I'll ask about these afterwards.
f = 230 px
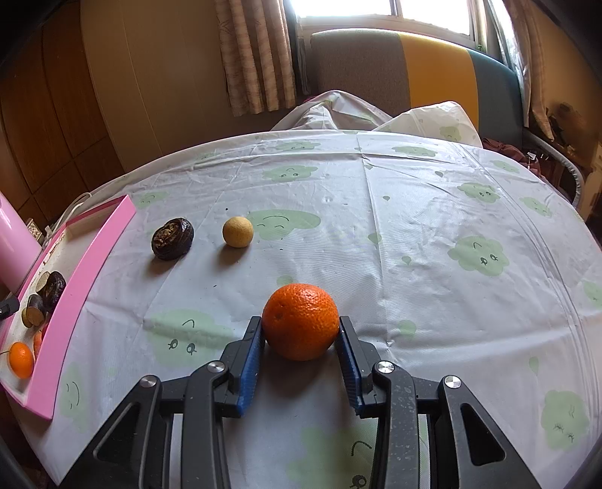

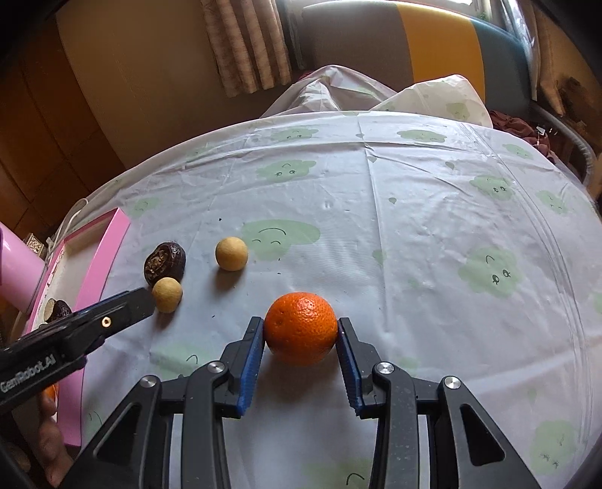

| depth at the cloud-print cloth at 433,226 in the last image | 16.3 cm. |
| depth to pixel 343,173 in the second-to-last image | 25.3 cm. |
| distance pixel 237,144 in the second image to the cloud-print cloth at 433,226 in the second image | 29.5 cm. |
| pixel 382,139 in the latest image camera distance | 25.3 cm. |
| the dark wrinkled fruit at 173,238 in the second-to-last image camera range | 17.7 cm. |
